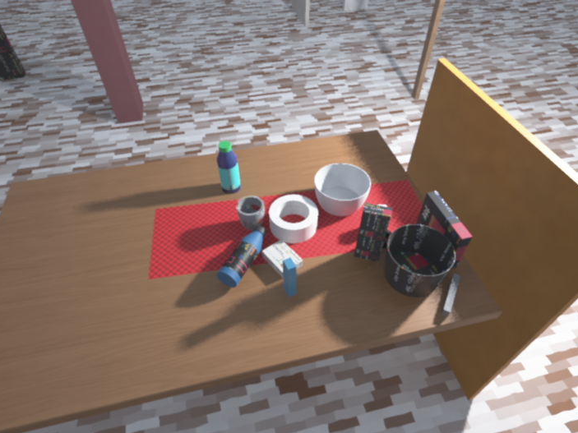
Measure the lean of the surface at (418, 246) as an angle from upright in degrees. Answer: 5°.
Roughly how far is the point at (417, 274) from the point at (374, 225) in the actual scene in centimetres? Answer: 16 centimetres.
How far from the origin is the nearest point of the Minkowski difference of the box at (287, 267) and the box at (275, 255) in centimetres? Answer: 2 centimetres.
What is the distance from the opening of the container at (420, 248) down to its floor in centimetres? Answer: 8 centimetres.
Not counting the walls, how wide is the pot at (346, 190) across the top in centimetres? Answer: 13 centimetres.
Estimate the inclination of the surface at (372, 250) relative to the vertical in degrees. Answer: 0°.
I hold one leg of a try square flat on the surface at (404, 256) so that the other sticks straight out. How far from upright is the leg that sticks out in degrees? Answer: 0°.
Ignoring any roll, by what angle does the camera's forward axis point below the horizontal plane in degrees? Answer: 47°.
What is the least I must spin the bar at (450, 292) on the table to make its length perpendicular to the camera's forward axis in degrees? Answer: 62°.
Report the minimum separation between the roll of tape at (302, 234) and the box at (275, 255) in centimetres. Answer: 1 centimetre.
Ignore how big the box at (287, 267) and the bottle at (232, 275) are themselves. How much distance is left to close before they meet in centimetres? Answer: 8 centimetres.
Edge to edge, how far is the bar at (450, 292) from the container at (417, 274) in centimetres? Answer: 2 centimetres.
